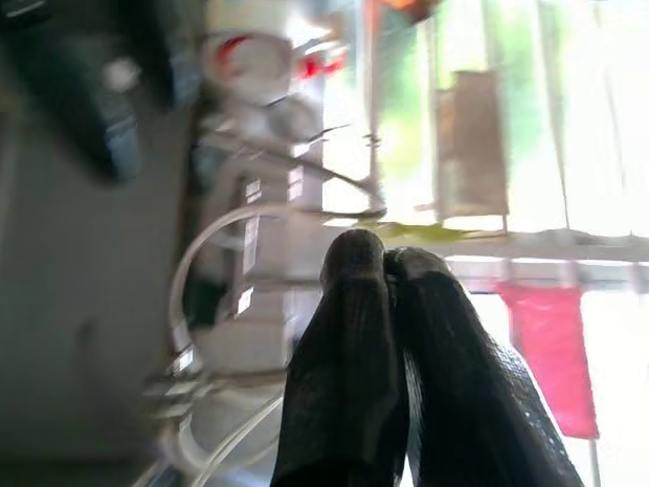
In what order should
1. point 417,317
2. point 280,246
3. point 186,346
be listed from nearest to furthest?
point 417,317 → point 186,346 → point 280,246

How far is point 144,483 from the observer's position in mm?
395

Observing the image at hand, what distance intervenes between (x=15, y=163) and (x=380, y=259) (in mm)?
588

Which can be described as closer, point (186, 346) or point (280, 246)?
point (186, 346)

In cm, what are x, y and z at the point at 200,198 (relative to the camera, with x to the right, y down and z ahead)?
(-16.8, -6.0, 56.3)

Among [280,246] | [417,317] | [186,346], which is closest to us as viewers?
[417,317]

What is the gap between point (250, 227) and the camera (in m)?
0.54

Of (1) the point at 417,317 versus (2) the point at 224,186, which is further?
(2) the point at 224,186

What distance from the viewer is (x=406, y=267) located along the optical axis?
83 millimetres

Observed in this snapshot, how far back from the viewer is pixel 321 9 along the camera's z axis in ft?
2.07

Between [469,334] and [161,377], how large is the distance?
37.0cm

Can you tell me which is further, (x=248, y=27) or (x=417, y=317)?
(x=248, y=27)

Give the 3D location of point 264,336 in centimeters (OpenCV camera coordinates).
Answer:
(-8.1, 12.6, 56.3)

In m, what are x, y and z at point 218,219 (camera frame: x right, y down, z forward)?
(-0.128, -0.028, 0.501)

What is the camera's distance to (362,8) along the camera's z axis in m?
0.68

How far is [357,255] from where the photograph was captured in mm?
86

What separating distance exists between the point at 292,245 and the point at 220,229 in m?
0.11

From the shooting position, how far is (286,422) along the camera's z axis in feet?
0.20

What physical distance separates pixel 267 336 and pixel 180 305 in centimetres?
13.0

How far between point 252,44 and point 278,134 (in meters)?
0.12

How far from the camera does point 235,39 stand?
0.56 metres

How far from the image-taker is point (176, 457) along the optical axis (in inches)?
15.17

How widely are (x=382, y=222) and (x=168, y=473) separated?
0.39 meters
